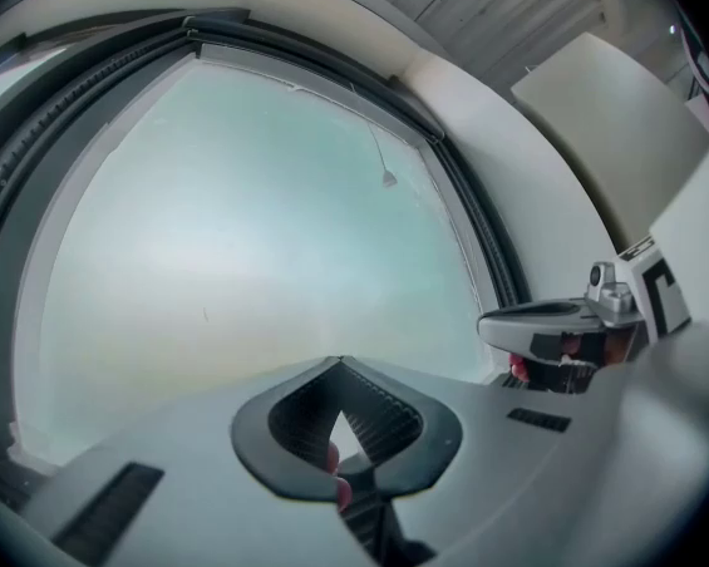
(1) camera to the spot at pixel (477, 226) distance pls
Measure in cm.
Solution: Its depth is about 45.3 centimetres.
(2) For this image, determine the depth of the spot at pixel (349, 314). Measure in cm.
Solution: It's about 22.2 centimetres away.
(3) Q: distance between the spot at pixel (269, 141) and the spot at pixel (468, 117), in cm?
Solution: About 73.6 centimetres apart.
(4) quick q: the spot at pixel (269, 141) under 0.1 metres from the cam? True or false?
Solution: false
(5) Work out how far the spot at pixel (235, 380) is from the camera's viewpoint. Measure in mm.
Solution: It's 135 millimetres away.
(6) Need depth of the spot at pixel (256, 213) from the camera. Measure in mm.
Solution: Around 191 millimetres.
